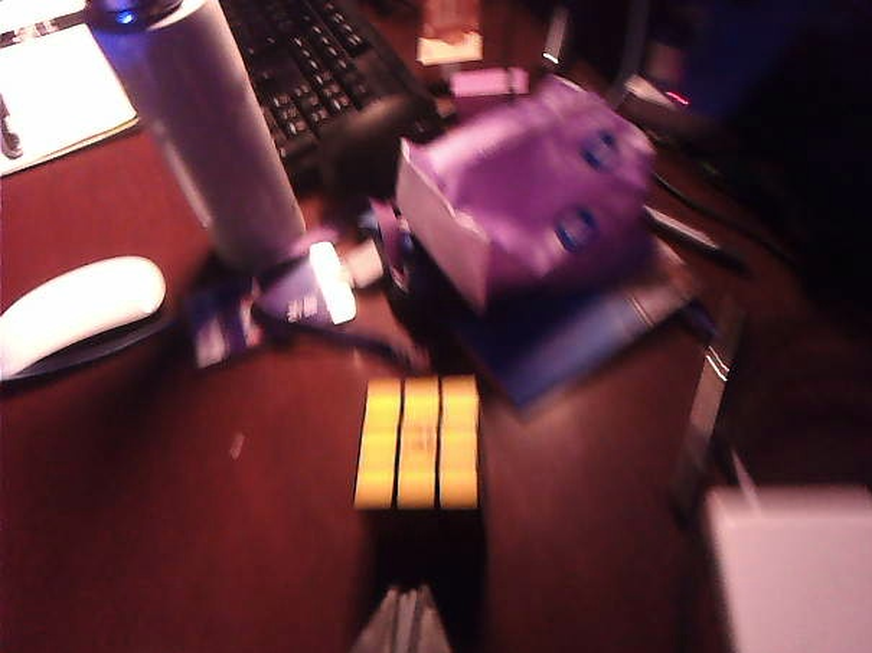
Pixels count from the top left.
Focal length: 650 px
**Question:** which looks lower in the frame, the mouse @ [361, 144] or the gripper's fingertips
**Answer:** the gripper's fingertips

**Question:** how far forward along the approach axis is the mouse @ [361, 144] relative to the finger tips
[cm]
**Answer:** 40.7 centimeters

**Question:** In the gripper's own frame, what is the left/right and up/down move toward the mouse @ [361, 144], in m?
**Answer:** 0.077 meters left, then 0.041 meters down

